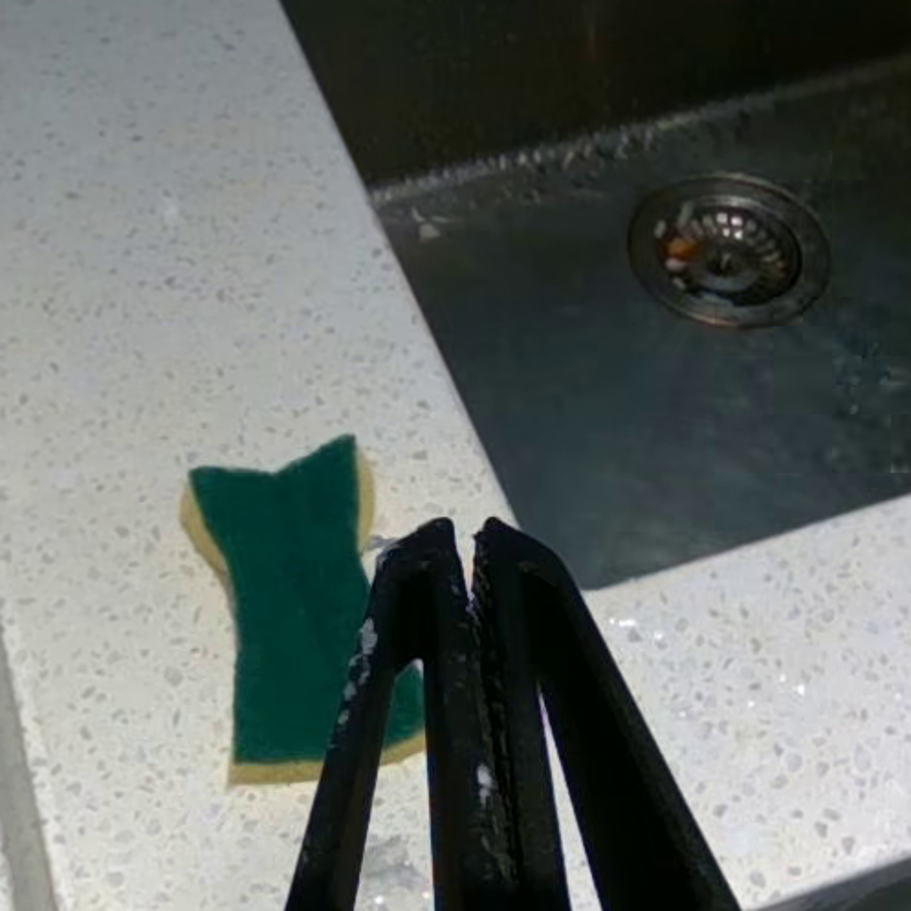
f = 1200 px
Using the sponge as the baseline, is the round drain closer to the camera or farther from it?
Farther.
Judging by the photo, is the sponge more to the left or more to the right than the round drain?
Left.
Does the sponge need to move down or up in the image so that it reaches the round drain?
Up.
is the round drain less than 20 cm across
Yes.
